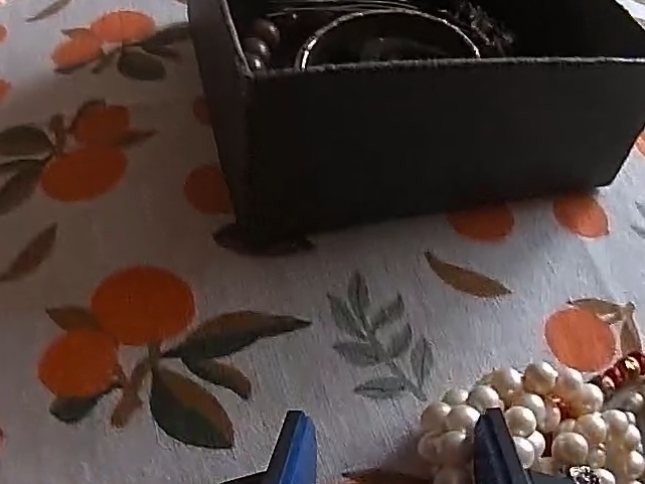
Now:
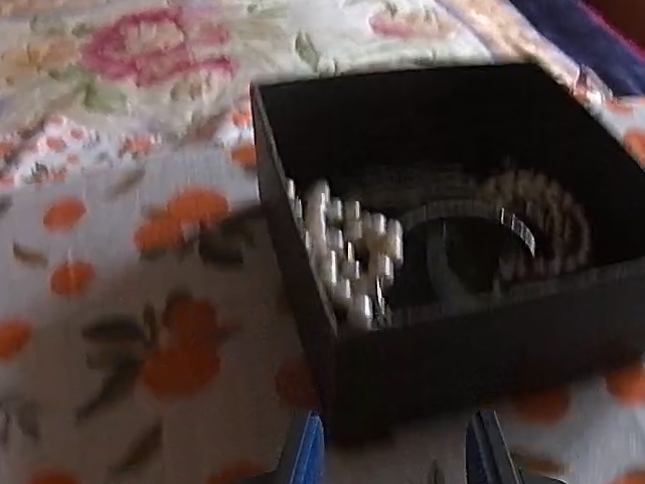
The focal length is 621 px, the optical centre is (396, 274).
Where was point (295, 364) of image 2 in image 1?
[208, 168]
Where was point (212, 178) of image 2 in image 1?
[141, 2]
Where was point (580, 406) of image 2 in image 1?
[524, 230]
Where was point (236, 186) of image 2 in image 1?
[165, 9]
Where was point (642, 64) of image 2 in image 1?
out of view
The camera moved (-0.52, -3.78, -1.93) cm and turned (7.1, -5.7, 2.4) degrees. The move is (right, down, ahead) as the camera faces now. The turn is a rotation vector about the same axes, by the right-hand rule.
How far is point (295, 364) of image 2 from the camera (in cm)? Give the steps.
Same point in image 1: (208, 168)
Lens distortion: too large to triangulate
Depth ≈ 20.7 cm
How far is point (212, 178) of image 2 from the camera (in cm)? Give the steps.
Same point in image 1: (141, 2)
Lens distortion: too large to triangulate
Depth ≈ 27.1 cm
